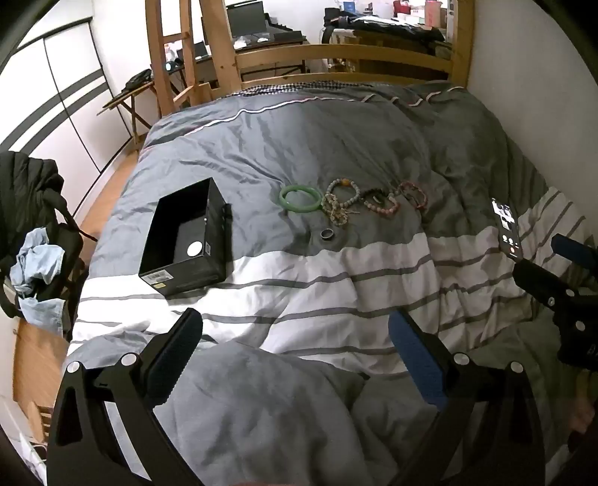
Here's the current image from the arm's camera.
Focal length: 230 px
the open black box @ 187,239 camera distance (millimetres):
389
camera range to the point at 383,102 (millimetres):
540
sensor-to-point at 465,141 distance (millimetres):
400
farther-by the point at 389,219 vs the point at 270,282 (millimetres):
60
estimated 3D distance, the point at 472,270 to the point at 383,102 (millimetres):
522
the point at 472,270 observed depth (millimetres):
302
